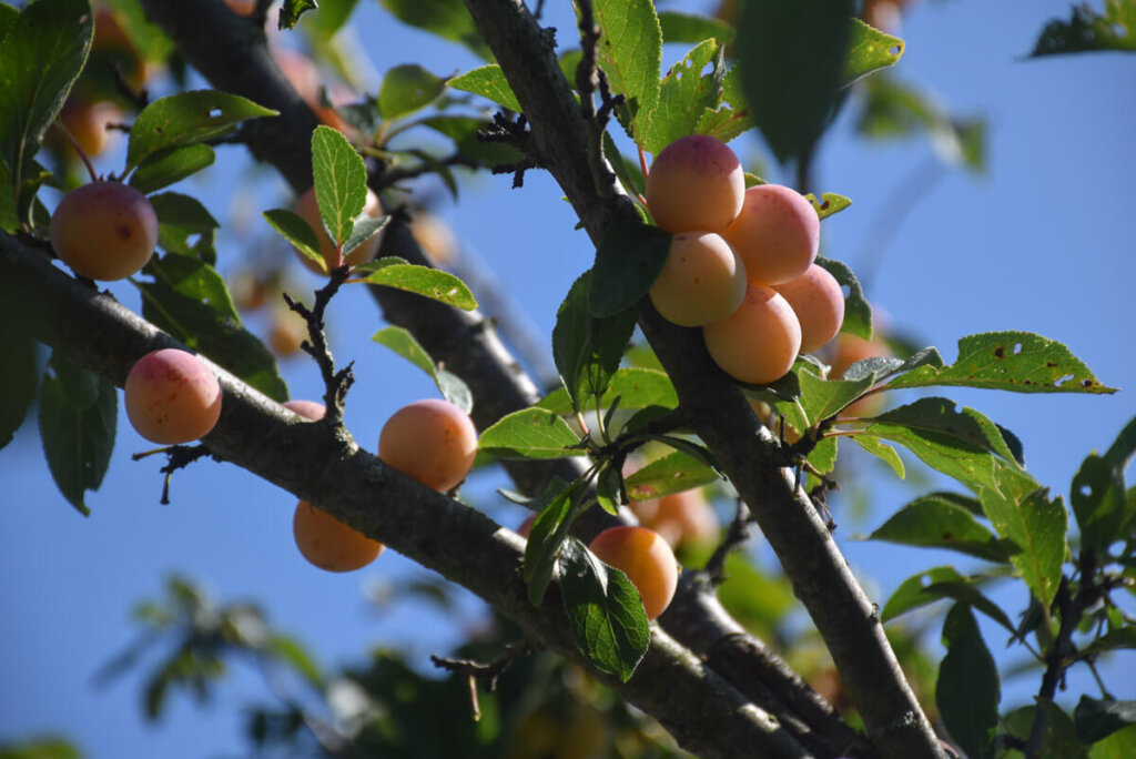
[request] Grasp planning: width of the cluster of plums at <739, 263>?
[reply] The true width of the cluster of plums at <739, 263> is 4.7cm.
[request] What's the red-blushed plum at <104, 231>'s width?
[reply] The red-blushed plum at <104, 231> measures 2.9cm across.
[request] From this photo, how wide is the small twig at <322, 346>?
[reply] The small twig at <322, 346> is approximately 1.6cm in width.
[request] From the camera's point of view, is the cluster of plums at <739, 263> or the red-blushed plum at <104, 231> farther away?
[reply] Of the red-blushed plum at <104, 231> and the cluster of plums at <739, 263>, the camera is farther from the red-blushed plum.
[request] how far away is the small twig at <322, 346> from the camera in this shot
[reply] The distance between the lens and the small twig at <322, 346> is 41.2cm.
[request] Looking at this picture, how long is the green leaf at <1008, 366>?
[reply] A ruler laid along the green leaf at <1008, 366> would read about 5.9cm.
